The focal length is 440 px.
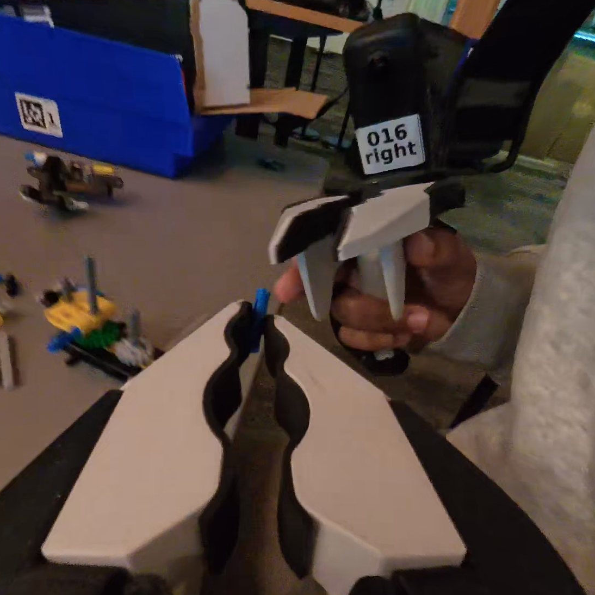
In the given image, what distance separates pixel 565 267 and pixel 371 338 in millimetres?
105

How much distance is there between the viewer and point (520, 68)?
1.644 m

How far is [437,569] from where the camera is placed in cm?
6.0

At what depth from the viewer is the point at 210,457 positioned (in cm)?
7.6

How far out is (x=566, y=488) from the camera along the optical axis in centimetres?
18.1

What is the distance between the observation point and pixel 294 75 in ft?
8.462

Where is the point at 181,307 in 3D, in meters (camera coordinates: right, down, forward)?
(-0.076, 0.009, 0.279)

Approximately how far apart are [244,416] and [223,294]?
104 mm

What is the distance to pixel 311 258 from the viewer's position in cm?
22.0

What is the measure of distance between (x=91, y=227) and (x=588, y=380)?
328 millimetres

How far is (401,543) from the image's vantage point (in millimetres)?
63

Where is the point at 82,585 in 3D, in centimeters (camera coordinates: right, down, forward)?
(-3.0, 4.0, 5.3)

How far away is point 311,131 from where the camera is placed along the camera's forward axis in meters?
3.441

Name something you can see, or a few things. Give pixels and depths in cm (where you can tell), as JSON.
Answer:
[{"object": "blue bin", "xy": [38, 80], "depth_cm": 40.0}, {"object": "small blue Lego pin", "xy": [260, 309]}, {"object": "small dark assembly", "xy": [69, 182], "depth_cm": 35.4}]
